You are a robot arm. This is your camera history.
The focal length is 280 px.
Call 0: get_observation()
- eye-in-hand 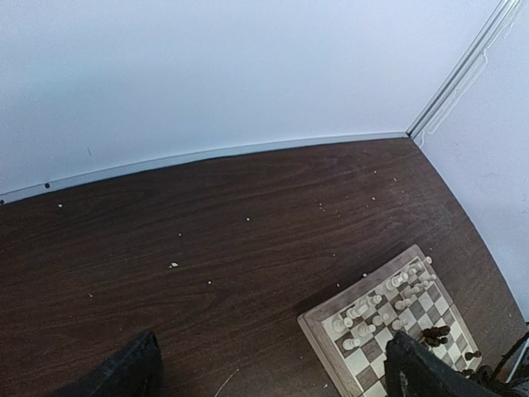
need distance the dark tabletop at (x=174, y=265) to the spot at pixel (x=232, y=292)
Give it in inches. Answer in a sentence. The distance of the dark tabletop at (x=174, y=265) from the spot at pixel (x=232, y=292) is about 3.6 inches.
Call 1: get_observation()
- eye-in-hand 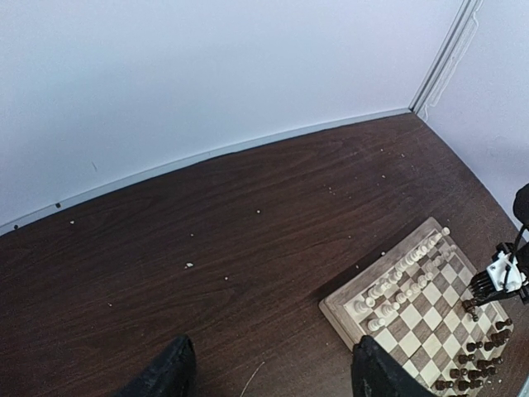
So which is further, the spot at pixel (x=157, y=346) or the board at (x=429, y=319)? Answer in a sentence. Checking the spot at pixel (x=157, y=346) against the board at (x=429, y=319), the farther from the camera turns out to be the board at (x=429, y=319).
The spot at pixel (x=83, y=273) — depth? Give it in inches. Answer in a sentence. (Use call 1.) The spot at pixel (x=83, y=273) sits 13.1 inches from the camera.
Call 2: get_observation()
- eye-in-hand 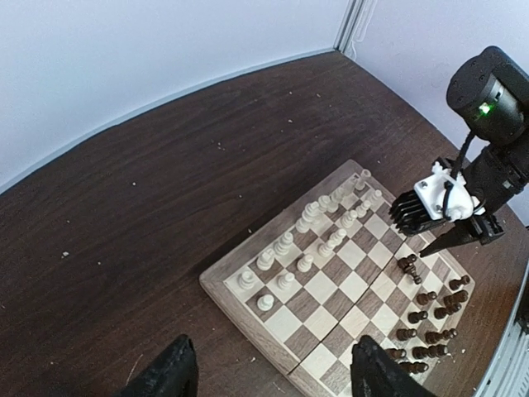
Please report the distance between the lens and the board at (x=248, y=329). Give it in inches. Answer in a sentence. The distance between the lens and the board at (x=248, y=329) is 10.7 inches.
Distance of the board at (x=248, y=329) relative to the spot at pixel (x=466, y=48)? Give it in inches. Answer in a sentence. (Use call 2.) A straight line from the spot at pixel (x=466, y=48) to the board at (x=248, y=329) would be 27.4 inches long.
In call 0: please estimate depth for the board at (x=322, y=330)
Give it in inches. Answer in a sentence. From the lens, the board at (x=322, y=330) is about 13.8 inches away.
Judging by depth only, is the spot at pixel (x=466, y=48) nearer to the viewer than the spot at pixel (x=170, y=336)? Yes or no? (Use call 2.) No
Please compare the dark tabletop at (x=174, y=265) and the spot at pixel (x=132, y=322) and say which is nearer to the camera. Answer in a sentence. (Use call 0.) Checking the dark tabletop at (x=174, y=265) against the spot at pixel (x=132, y=322), the one with less depth is the spot at pixel (x=132, y=322).
